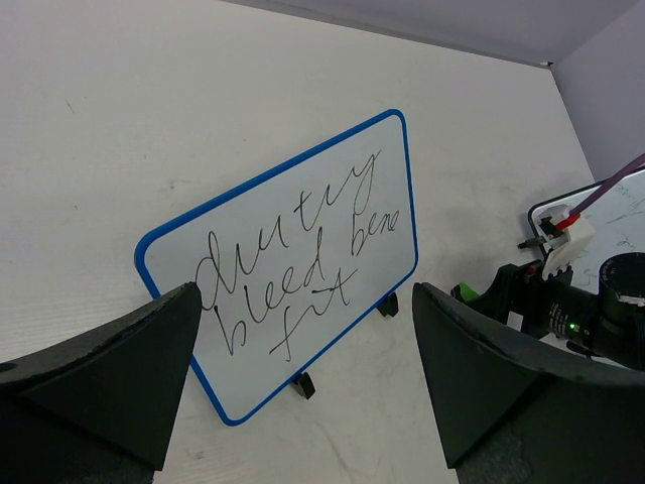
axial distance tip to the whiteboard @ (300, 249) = 14.4 centimeters
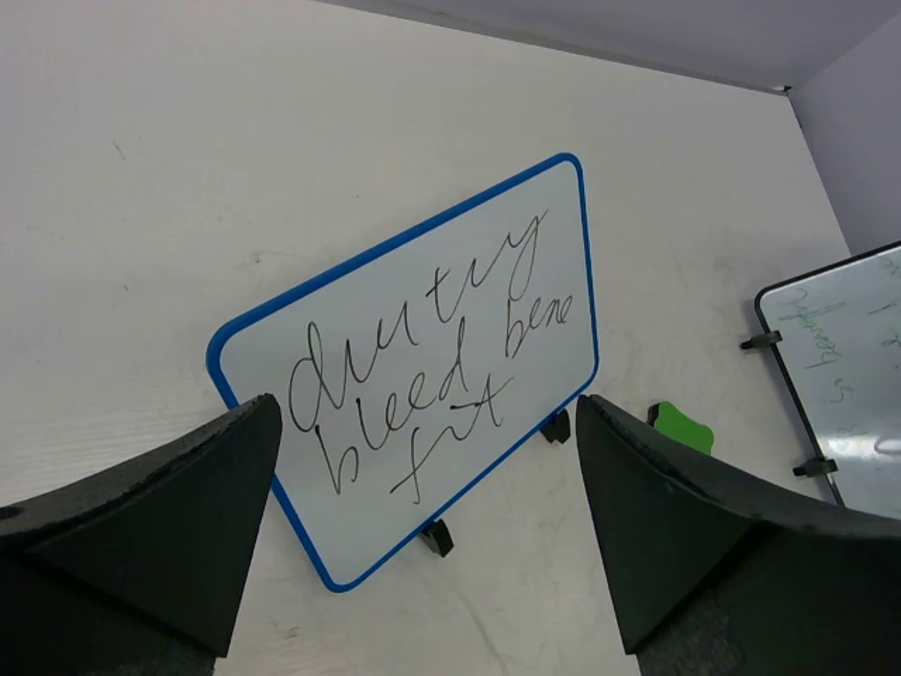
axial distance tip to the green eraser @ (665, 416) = 20.8 centimeters
